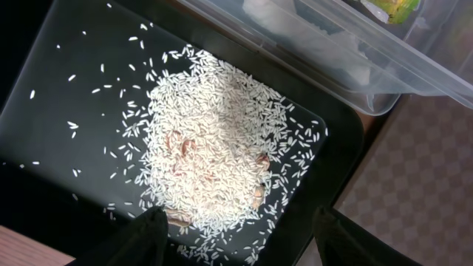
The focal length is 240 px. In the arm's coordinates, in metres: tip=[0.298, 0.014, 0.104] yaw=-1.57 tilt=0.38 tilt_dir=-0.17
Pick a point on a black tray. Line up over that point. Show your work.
Black tray: pixel (63, 103)
Going straight down, the gripper lands at: (228, 163)
Offset right in the image ≈ -0.136 m
Offset up in the image ≈ 0.048 m
Image right, in the arm's axes = (cos(yaw), sin(yaw)) = (cos(-1.57), sin(-1.57)) = (0.001, -1.000)
Image up, in the arm's axes = (-sin(yaw), cos(yaw)) = (1.000, 0.001)
Move = offset right × image right + offset up × image up = -0.136 × (0.001, -1.000) + 0.048 × (1.000, 0.001) = (0.048, 0.136) m
New position = tip + move = (0.298, 0.014) + (0.048, 0.136) = (0.346, 0.150) m
Length of the move = √(0.048² + 0.136²) = 0.144 m
Lined up to begin with (within 0.02 m)? 0.144 ≥ 0.02, so no
